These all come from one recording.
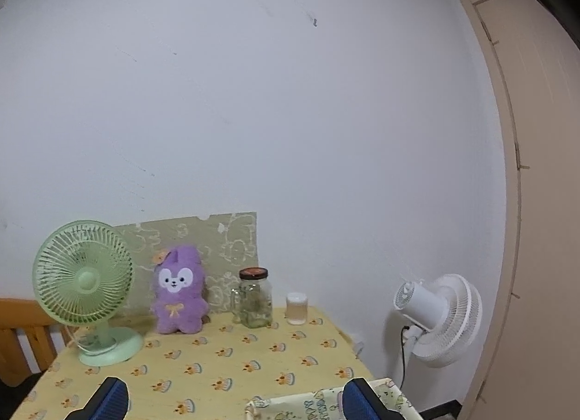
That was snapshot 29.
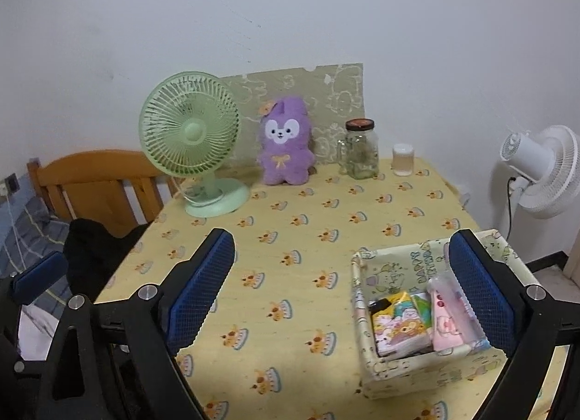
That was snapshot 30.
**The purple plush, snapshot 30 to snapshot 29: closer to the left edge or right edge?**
Left edge

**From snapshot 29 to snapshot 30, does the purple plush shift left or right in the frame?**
Right

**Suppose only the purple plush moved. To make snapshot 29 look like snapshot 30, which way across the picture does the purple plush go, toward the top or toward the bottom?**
Toward the top

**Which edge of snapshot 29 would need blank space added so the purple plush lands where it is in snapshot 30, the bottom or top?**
Bottom

